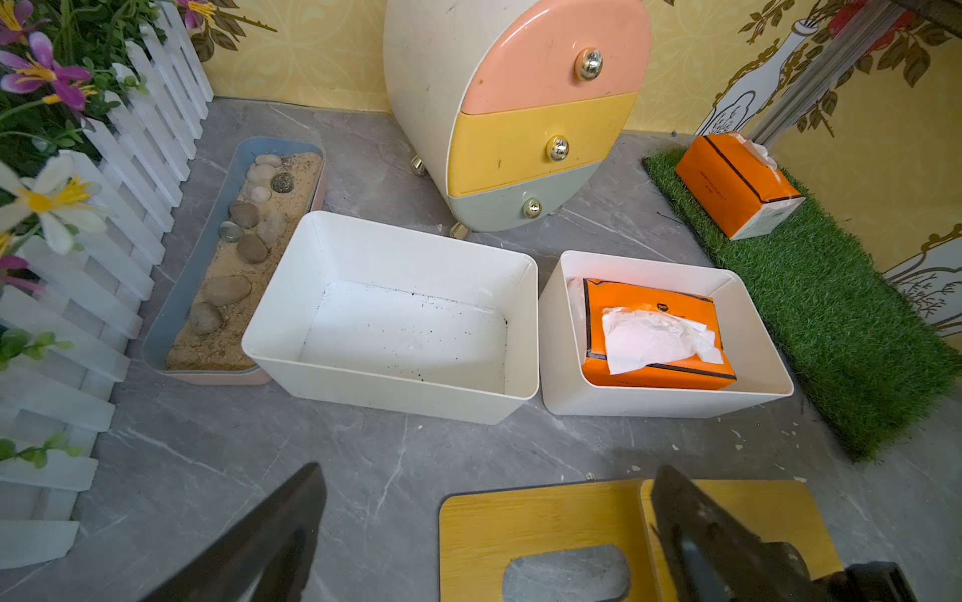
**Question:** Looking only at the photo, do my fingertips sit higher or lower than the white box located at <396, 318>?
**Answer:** In the photo, the fingertips appear lower than the white box located at <396, 318>.

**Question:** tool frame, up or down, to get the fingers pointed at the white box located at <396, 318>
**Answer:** Shift down.

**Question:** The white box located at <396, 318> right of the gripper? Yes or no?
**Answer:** no

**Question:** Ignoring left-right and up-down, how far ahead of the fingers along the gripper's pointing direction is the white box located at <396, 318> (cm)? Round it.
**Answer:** 25 centimetres from the fingertips.

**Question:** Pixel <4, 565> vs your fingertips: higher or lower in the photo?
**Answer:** Pixel <4, 565> is lower in the photo.

